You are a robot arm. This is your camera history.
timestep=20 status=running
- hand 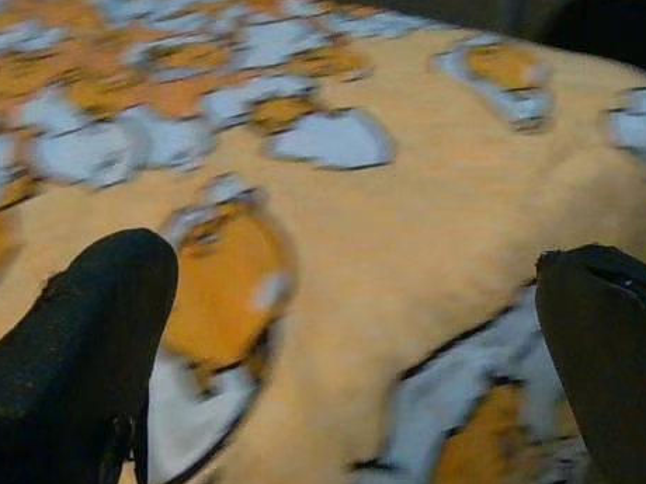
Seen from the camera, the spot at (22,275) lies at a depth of 40.2 centimetres.
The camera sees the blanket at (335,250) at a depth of 41.4 centimetres.
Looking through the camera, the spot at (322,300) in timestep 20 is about 36.5 centimetres away.
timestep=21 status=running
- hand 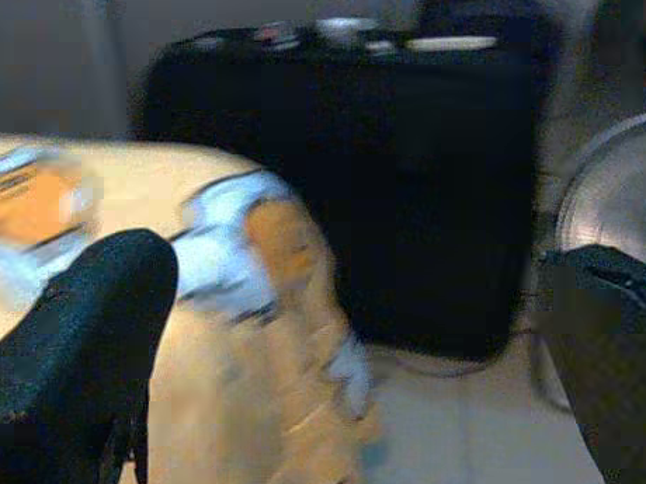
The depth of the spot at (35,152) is 58.9 centimetres.
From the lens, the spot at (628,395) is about 7.8 centimetres away.
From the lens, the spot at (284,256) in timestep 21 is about 56.1 centimetres away.
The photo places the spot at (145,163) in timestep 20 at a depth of 52.4 centimetres.
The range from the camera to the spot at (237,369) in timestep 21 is 43.6 centimetres.
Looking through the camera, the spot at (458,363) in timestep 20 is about 38.1 centimetres away.
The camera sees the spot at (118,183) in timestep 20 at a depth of 49.8 centimetres.
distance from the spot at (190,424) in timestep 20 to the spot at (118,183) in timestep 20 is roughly 26.4 centimetres
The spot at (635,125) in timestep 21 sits 92.7 centimetres from the camera.
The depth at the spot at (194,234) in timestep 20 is 42.4 centimetres.
